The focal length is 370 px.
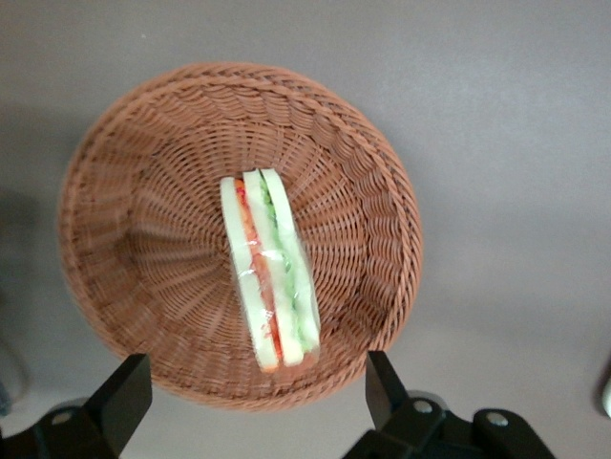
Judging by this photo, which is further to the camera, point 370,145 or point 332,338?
point 332,338

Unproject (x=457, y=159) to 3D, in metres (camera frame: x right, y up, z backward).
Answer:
(0.130, 0.065, -0.321)

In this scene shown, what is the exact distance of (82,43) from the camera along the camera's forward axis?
1.003ft

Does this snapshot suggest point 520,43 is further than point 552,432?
No

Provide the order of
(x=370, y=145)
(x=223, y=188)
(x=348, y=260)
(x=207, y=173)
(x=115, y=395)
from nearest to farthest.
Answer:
(x=115, y=395), (x=370, y=145), (x=223, y=188), (x=207, y=173), (x=348, y=260)

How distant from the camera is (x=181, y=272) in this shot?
0.343m

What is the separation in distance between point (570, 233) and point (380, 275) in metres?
0.182

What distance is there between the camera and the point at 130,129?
0.915 feet

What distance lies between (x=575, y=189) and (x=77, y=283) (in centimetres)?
43.6

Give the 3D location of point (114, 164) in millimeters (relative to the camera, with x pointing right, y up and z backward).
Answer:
(-155, 55, -294)

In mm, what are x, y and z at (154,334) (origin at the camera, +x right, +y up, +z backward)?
(-145, -94, -347)

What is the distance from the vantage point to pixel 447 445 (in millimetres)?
97

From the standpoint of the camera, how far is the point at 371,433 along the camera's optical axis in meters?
0.087

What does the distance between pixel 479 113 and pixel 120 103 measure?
11.12 inches

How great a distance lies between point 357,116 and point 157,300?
0.251 metres

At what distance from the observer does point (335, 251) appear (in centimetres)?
33.1

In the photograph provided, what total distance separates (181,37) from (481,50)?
0.800 feet

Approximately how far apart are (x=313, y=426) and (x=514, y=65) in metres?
0.401

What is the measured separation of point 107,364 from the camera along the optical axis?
0.394 metres

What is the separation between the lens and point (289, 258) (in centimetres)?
25.9

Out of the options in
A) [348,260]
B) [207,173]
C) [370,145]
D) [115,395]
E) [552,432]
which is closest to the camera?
[115,395]

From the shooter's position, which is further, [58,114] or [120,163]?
[58,114]

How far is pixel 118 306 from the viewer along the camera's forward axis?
0.331 metres
